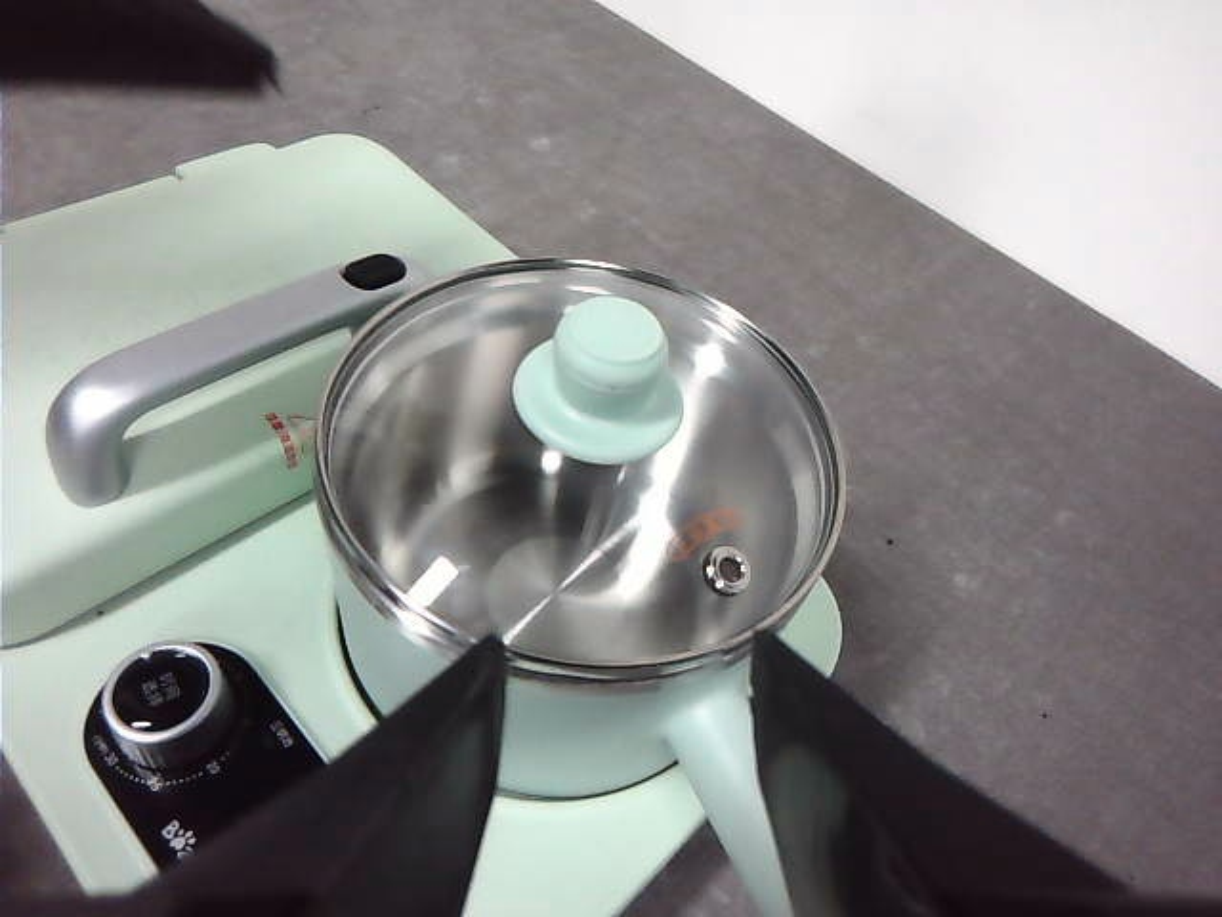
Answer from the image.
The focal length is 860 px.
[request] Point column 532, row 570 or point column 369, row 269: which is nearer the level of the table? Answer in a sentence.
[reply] It's point column 532, row 570.
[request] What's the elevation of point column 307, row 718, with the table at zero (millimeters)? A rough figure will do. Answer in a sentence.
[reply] It's 54mm up.
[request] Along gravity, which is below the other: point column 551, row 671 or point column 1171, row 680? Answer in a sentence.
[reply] Point column 1171, row 680 is lower.
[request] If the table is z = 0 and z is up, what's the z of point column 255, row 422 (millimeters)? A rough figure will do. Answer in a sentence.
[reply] Its height is 90mm.
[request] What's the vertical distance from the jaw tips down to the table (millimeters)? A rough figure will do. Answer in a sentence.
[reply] The tips are 226mm up.
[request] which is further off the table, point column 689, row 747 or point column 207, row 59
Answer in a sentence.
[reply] It's point column 207, row 59.
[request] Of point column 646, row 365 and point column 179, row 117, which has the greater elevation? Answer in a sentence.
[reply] It's point column 646, row 365.
